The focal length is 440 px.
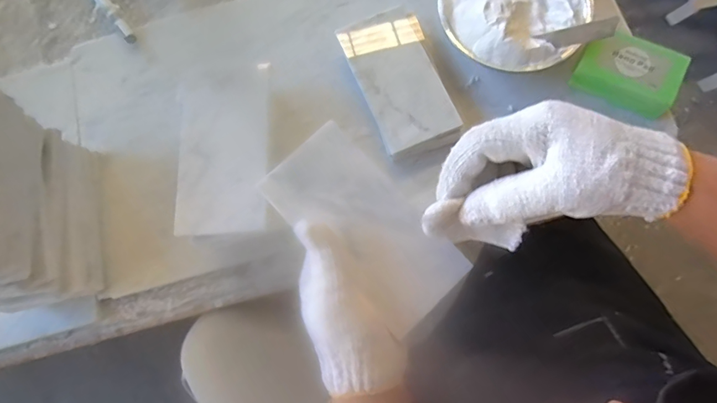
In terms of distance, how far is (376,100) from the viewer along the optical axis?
17.38 inches

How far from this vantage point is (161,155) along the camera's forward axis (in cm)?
46.6

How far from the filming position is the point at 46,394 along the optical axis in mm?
1159

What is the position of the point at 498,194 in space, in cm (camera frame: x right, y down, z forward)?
(8.7, -0.5, 27.2)

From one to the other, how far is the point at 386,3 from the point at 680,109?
4.356 ft

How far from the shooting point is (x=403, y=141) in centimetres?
43.0

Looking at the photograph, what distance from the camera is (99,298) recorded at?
43.7cm

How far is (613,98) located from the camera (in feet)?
1.474

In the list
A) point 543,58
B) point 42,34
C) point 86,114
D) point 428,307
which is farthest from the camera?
point 42,34

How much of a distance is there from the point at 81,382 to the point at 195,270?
3.292 ft

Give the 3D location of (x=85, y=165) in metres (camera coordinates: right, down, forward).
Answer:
(-0.278, -0.037, 0.446)

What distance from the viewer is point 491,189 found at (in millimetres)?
273

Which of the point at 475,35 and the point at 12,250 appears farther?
the point at 475,35

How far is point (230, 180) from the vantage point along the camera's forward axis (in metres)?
0.367

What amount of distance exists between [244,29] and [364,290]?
0.347 m

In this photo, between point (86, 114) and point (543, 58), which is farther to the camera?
point (86, 114)

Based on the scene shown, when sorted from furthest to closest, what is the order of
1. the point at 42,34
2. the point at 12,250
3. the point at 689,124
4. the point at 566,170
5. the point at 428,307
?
the point at 689,124 > the point at 42,34 > the point at 12,250 > the point at 428,307 > the point at 566,170

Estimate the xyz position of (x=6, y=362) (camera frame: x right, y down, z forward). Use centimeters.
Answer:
(-35.4, 16.2, 44.1)

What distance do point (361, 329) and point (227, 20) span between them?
1.276 feet

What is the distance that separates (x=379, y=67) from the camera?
17.66 inches

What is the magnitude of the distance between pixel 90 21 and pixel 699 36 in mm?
1812

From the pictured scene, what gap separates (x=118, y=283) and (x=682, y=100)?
163.6 centimetres

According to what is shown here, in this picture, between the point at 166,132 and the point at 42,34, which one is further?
the point at 42,34
